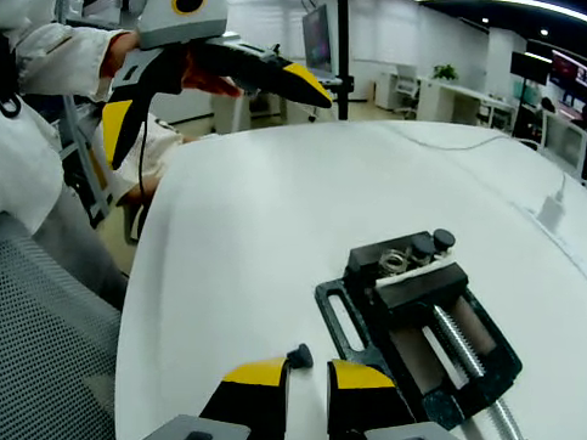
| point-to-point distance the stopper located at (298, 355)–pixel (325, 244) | 128 mm |
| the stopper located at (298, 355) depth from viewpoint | 157 mm |
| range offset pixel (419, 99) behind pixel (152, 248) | 3095 mm |
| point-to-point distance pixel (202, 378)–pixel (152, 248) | 170 mm |
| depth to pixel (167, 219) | 311 mm |
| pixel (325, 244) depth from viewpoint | 263 mm |
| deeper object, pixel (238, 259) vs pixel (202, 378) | Pixel (238, 259) |
